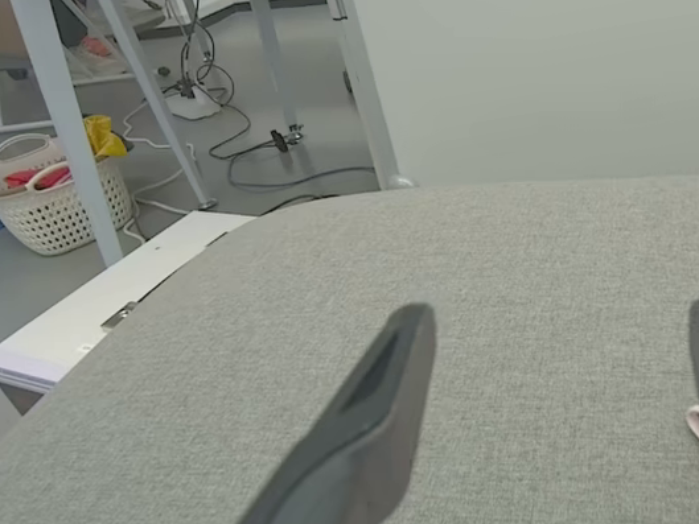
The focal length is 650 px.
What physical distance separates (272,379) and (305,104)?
65.00 inches

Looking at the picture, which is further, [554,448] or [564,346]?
[564,346]

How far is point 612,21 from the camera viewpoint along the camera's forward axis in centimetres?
55.6

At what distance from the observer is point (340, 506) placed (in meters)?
0.073

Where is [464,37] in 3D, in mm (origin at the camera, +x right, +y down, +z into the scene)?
(111, -223, 634)

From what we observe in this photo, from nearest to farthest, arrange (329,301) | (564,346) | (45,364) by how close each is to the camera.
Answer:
(564,346) → (329,301) → (45,364)

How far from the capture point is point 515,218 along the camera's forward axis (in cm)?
38.6

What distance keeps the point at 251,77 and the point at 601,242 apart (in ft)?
6.865

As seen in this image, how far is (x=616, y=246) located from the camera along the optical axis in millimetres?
322

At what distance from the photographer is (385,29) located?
669 millimetres

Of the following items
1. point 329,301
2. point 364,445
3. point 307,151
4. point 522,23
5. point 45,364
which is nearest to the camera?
point 364,445

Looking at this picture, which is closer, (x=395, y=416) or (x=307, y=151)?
(x=395, y=416)

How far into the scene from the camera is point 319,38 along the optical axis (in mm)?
2531

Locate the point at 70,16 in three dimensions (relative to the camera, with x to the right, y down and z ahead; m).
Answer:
(-0.895, -0.817, 2.457)

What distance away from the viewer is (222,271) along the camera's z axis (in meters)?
0.447

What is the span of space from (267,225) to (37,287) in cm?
104.8

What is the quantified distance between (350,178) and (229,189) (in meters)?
0.288

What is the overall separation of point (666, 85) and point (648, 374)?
42.8cm

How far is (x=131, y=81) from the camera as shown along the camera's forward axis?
257.0 cm

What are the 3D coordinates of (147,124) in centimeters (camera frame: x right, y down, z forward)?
(-56.4, -40.0, 210.5)

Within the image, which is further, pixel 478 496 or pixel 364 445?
pixel 478 496

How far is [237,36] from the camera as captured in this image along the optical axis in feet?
9.489

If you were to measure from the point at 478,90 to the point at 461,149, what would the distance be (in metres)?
0.074
